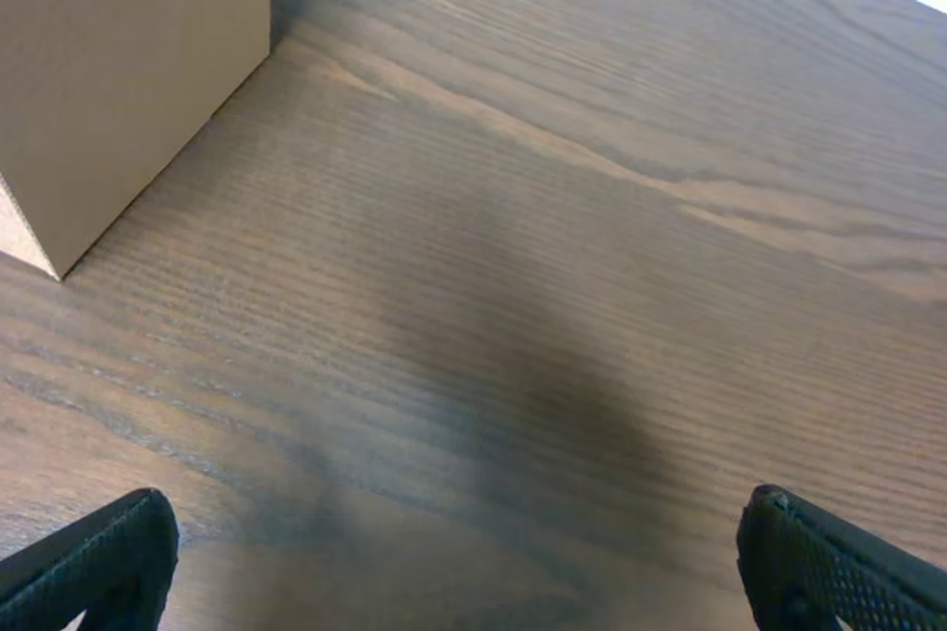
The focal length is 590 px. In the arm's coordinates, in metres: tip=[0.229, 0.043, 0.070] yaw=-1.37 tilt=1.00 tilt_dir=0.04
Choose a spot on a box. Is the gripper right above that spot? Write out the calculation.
Box: pixel (51, 96)
Going straight down, the gripper lands at: (378, 595)
Error right in the picture ≈ -0.104 m
Error up in the picture ≈ 0.108 m
Picture right, in the arm's axes = (cos(yaw), sin(yaw)) = (cos(-1.37), sin(-1.37)) = (0.199, -0.980)
Picture up, in the arm's axes = (-sin(yaw), cos(yaw)) = (0.980, 0.199)
Move = error right × picture right + error up × picture up = -0.104 × (0.199, -0.980) + 0.108 × (0.980, 0.199) = (0.085, 0.123) m
New position = tip + move = (0.229, 0.043) + (0.085, 0.123) = (0.314, 0.166) m
Length of the move = √(0.085² + 0.123²) = 0.150 m
Lined up (within 0.02 m)? 0.150 ≥ 0.02, so no
